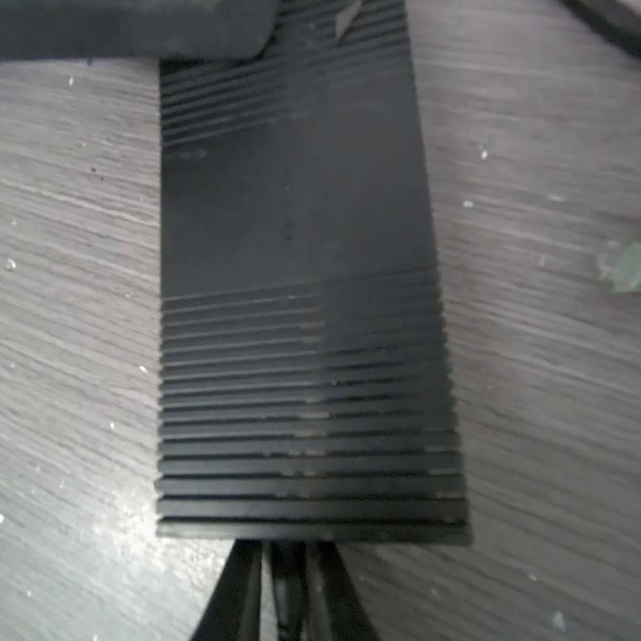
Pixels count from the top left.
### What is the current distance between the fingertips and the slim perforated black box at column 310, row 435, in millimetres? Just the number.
34

